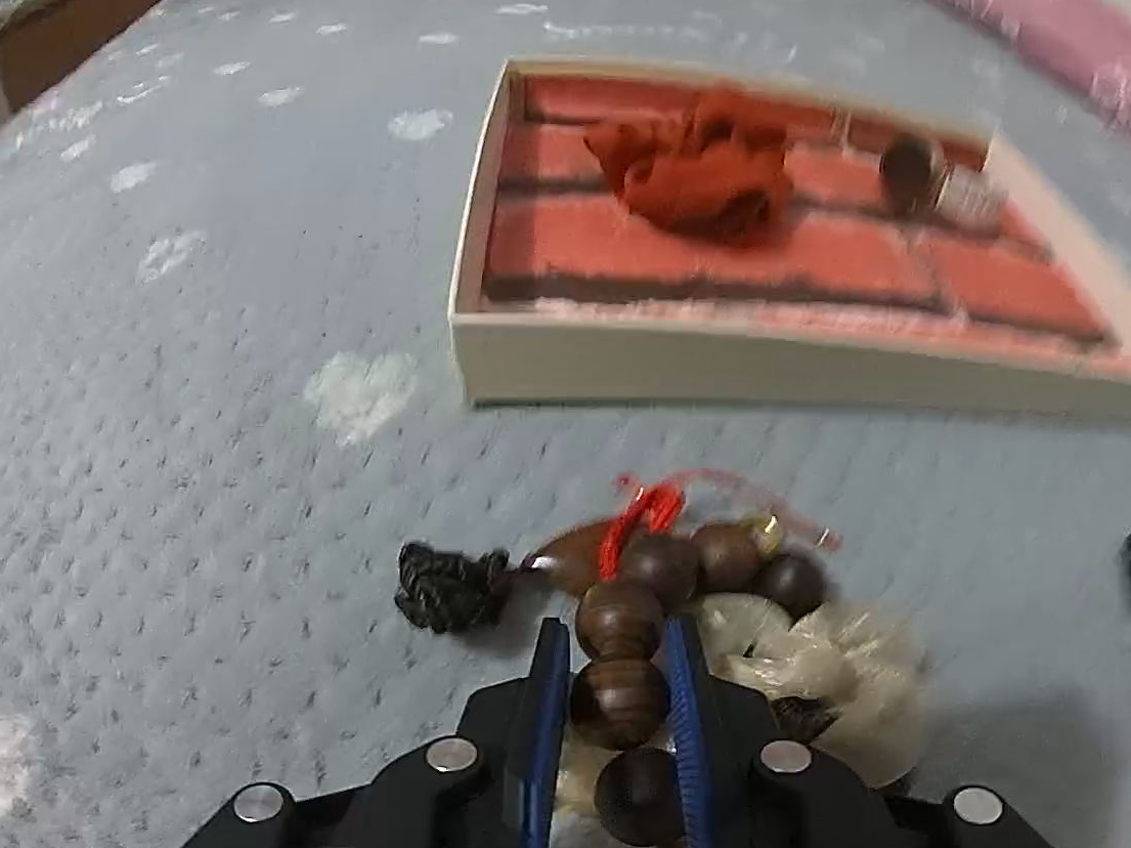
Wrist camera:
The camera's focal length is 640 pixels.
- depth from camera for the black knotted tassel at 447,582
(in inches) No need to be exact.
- 5 inches
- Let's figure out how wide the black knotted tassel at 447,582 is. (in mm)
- 19 millimeters
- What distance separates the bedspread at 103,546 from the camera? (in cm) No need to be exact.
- 15 centimeters
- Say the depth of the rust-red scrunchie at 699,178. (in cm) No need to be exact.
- 23 centimeters
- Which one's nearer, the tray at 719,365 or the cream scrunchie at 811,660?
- The cream scrunchie
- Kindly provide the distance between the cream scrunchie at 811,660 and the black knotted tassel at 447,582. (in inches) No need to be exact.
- 3 inches
